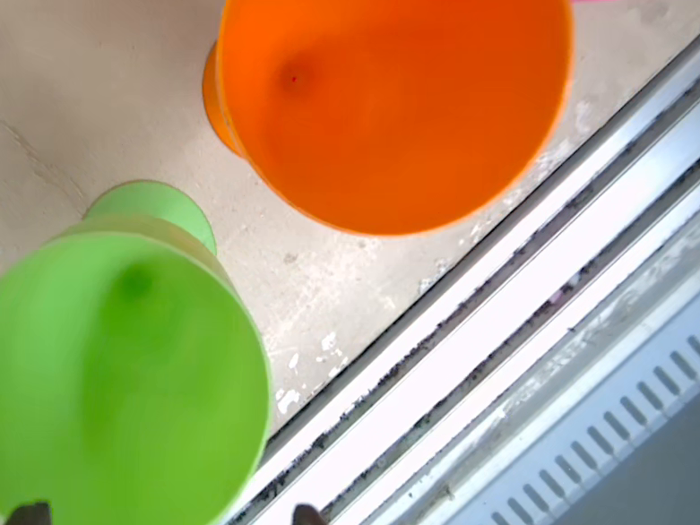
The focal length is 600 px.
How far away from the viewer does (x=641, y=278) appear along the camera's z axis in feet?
1.22

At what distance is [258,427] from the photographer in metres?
0.16

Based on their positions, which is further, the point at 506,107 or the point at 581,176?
the point at 581,176

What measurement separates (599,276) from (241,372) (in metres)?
0.25

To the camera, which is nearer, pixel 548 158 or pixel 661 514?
pixel 548 158

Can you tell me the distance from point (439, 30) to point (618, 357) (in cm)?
23.9

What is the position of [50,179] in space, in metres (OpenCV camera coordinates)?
(-0.152, -0.039, 0.280)

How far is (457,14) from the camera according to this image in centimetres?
18.3

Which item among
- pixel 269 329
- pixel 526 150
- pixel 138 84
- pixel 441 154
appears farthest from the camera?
pixel 269 329

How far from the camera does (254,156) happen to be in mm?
150

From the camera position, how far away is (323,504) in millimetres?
355

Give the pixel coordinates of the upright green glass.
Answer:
(110, 385)

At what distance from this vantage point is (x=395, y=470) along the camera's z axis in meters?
0.36

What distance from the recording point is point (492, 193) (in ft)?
0.53

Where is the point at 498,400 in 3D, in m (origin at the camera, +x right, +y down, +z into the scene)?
(0.071, 0.066, 0.366)

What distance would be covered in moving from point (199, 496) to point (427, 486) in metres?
0.21

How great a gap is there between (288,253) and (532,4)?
7.25 inches

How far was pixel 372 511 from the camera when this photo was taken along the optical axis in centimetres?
36.1
